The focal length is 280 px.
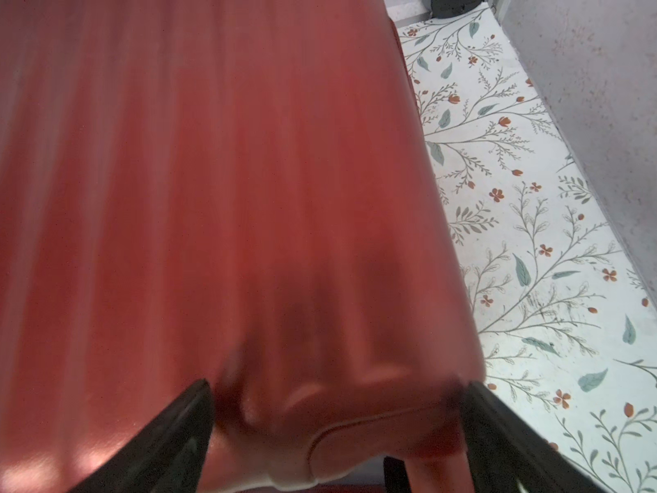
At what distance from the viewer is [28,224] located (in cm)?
12.8

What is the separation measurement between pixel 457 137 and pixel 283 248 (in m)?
0.342

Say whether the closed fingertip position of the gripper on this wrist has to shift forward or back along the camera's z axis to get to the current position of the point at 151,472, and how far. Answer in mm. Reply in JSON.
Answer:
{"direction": "back", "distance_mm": 28}

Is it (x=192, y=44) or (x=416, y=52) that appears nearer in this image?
(x=192, y=44)

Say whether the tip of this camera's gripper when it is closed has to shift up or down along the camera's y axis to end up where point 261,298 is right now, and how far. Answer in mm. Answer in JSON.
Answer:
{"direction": "up", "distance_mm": 30}

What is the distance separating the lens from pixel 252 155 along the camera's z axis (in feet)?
0.415

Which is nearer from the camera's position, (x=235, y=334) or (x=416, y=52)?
(x=235, y=334)

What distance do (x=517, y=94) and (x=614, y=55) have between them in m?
0.095

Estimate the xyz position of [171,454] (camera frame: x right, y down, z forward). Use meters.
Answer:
(-0.041, 0.051, 0.075)

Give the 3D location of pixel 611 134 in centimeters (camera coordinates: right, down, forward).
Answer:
(34.3, -12.6, 31.9)

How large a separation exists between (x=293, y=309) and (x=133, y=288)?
68 millimetres

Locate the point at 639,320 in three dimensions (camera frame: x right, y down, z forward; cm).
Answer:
(31.3, 6.9, 26.7)

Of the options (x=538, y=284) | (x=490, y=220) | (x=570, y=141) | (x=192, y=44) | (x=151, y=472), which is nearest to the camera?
(x=151, y=472)

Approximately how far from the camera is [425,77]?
1.310ft

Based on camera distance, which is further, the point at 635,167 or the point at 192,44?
the point at 635,167

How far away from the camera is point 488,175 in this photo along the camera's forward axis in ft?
1.116

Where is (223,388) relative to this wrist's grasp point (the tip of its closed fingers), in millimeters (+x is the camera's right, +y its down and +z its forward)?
(-42, -1, 8)

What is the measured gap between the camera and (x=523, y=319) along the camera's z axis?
0.288 m

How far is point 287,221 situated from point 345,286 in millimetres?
35

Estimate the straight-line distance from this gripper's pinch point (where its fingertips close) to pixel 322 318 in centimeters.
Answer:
2.7

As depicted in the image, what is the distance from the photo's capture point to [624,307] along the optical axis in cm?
27.3

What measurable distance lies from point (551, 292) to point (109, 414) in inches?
14.61

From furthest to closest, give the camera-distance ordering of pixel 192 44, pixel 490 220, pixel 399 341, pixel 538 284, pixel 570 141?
pixel 570 141 > pixel 490 220 > pixel 538 284 > pixel 192 44 > pixel 399 341

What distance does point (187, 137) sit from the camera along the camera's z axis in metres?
0.133

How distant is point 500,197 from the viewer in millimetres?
329

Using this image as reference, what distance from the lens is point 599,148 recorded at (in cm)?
33.9

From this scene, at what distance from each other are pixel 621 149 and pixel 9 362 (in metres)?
0.536
